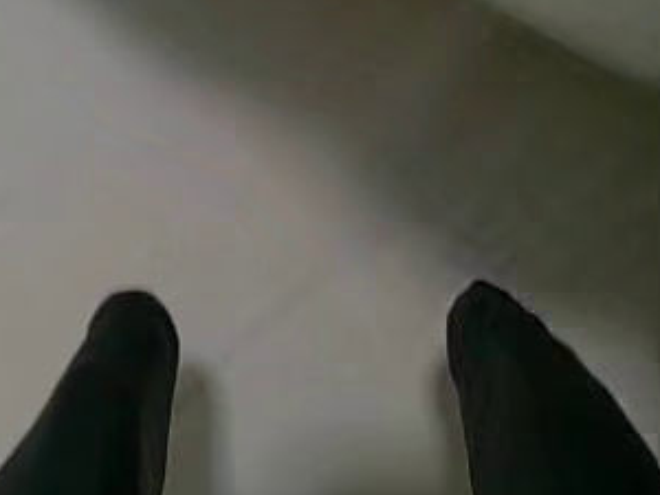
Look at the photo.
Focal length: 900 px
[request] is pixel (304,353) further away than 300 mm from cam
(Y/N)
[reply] N
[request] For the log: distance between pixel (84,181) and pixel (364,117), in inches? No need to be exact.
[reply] 2 in
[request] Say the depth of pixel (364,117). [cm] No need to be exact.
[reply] 17 cm
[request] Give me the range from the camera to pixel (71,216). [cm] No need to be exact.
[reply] 16 cm
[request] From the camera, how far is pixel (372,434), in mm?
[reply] 141 mm
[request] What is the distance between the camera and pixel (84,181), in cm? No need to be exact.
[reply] 17 cm
